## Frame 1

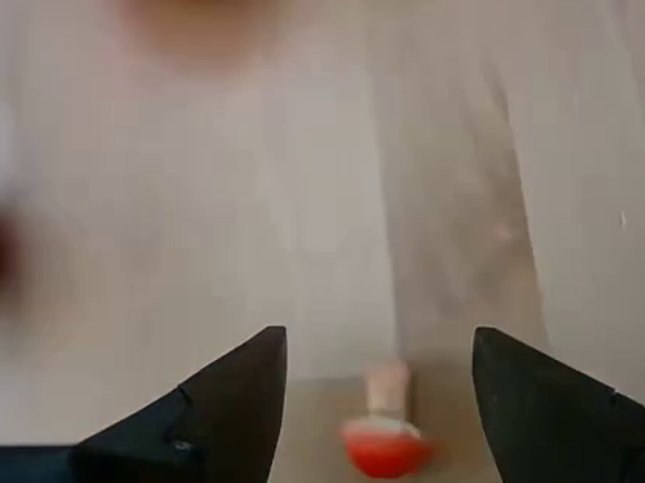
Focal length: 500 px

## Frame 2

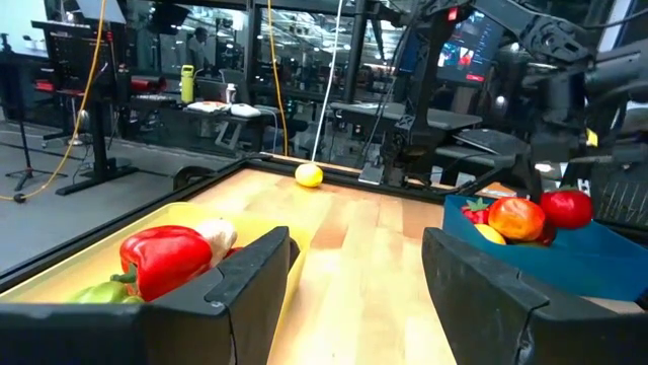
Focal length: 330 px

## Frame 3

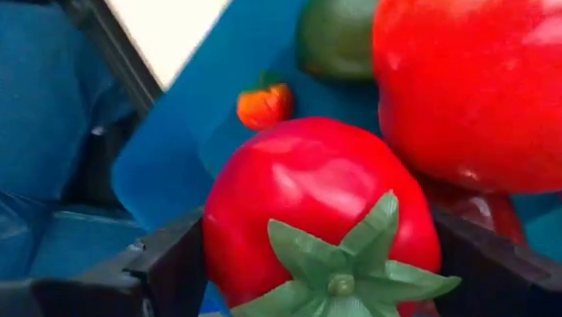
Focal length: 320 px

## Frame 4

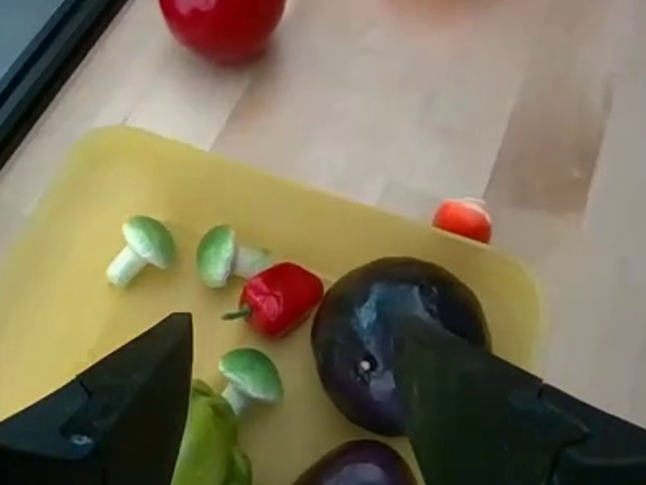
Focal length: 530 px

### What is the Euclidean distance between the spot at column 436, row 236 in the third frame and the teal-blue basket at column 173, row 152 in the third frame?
14.9 centimetres

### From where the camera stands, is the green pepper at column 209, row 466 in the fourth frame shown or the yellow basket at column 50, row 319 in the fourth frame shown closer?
The green pepper

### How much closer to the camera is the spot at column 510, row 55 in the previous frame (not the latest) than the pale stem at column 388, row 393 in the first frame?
8.8 centimetres

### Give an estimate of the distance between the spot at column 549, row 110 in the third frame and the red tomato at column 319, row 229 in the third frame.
6.0 centimetres

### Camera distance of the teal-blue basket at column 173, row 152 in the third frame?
18.6 centimetres

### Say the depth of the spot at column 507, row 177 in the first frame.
17.3 centimetres

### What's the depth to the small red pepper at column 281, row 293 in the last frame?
22.9 centimetres

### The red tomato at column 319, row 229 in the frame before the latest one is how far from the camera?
7.2 centimetres

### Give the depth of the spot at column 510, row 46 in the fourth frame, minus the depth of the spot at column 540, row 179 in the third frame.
24.1 centimetres

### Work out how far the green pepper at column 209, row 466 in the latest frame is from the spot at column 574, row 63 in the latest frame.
28.9 centimetres

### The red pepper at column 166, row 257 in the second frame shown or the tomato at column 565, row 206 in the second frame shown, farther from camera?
The tomato

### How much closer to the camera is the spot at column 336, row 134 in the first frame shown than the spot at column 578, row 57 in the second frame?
25.0 centimetres

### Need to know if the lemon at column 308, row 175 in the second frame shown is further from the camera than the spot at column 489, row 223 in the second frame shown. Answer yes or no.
Yes

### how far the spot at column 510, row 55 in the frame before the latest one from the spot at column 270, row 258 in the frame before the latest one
7.3 centimetres

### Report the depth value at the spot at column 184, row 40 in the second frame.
334.8 centimetres

